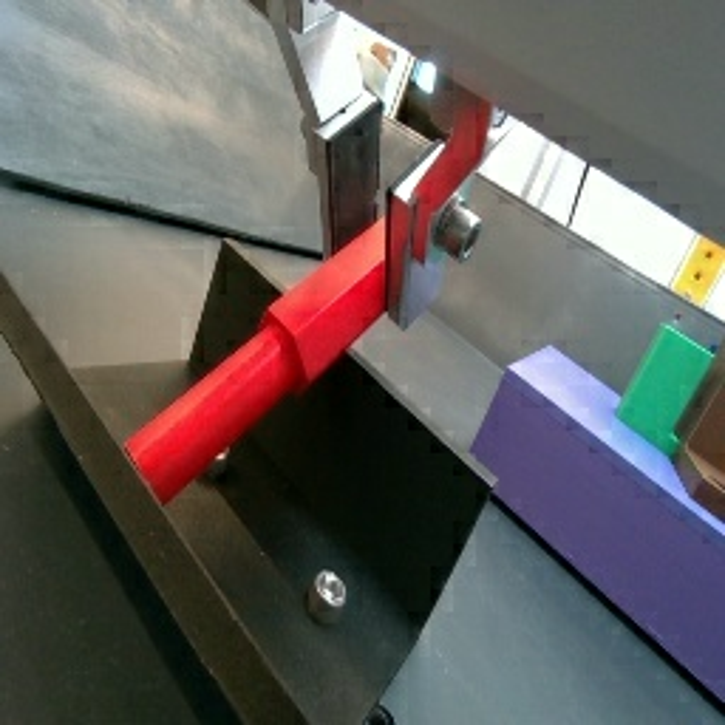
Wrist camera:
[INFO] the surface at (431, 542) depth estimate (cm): 13.2
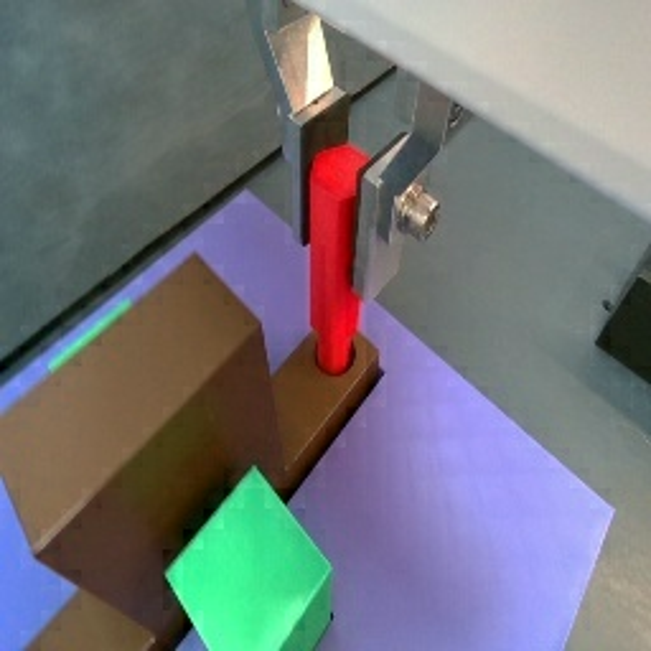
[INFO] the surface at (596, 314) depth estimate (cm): 27.3
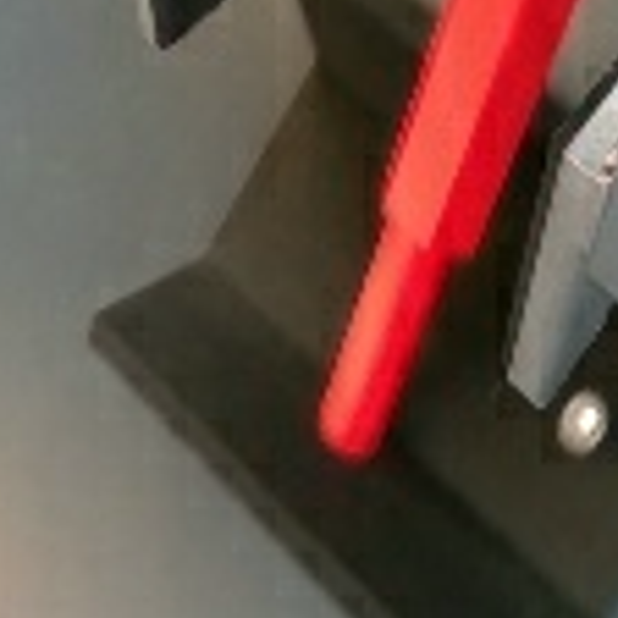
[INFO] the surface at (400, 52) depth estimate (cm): 19.0
